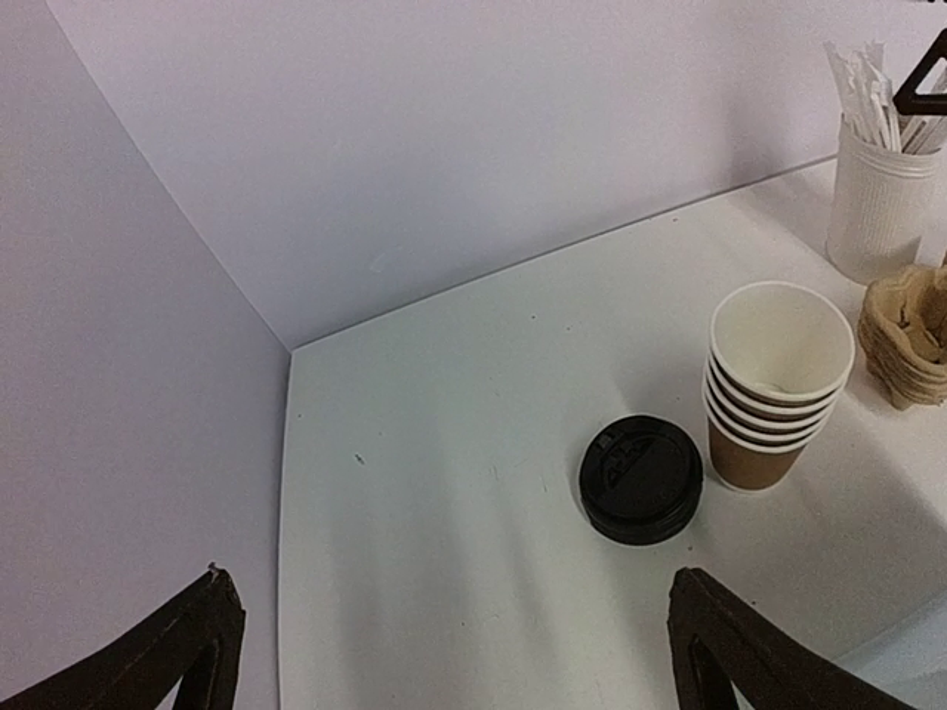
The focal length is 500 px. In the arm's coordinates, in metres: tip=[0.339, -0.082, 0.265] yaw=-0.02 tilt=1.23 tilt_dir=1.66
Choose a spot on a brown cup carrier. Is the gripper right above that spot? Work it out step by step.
Brown cup carrier: pixel (890, 329)
Spot straight below the gripper: (579, 693)
Offset right in the picture ~ 0.275 m
Offset up in the picture ~ 0.176 m
Picture right, in the arm's axes = (cos(yaw), sin(yaw)) = (cos(-0.02), sin(-0.02)) = (1.000, -0.020)
Picture up, in the arm's axes = (-sin(yaw), cos(yaw)) = (0.020, 1.000)
Move = offset right * picture right + offset up * picture up = 0.275 * (1.000, -0.020) + 0.176 * (0.020, 1.000) = (0.279, 0.170) m
New position = tip + move = (0.339, -0.082) + (0.279, 0.170) = (0.618, 0.088) m
Length of the move = sqrt(0.279**2 + 0.170**2) = 0.327 m
Lined up (within 0.02 m)? 0.327 >= 0.02, so no
